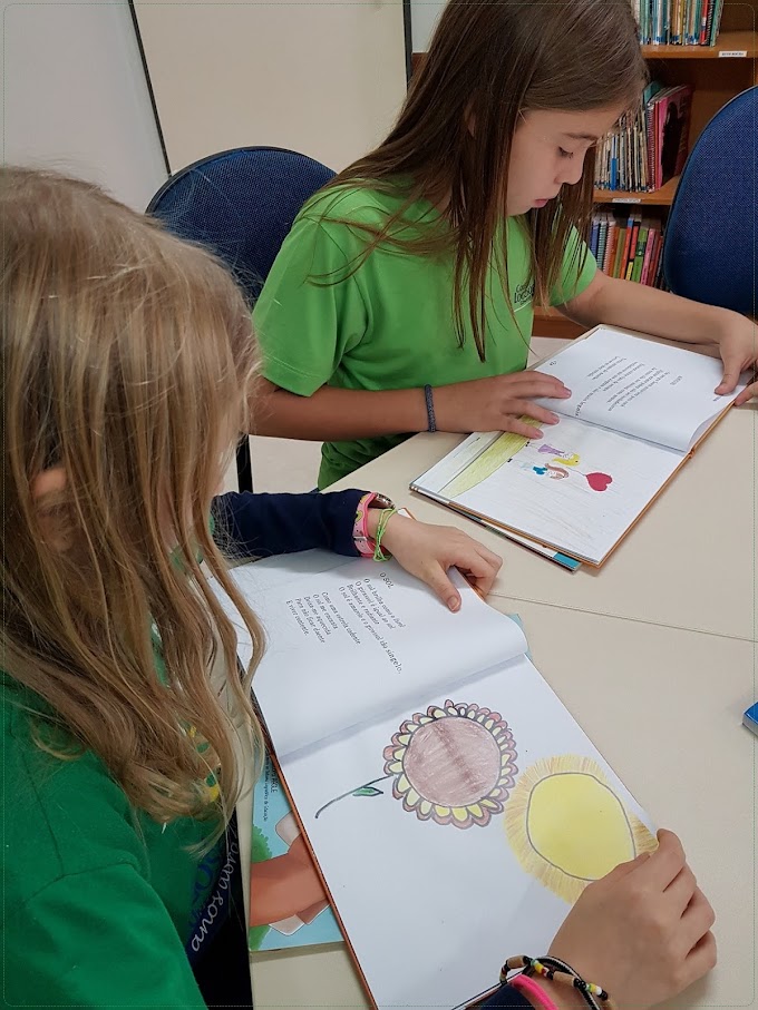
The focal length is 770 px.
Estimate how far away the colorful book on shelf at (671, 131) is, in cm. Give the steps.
Edge pixels: (673, 87), (665, 183)
Real size ~ 29.3 cm
Apparent size = sqrt((673 - 665)**2 + (183 - 87)**2) = 96 px
Depth = focal length * real size / apparent size = 770 * 29.3 / 96 = 235.0 cm
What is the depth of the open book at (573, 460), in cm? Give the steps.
Edge pixels: (410, 487), (741, 389)
Real size ~ 40.6 cm
Apparent size = sqrt((741 - 410)**2 + (487 - 389)**2) = 345 px
Depth = focal length * real size / apparent size = 770 * 40.6 / 345 = 90.6 cm
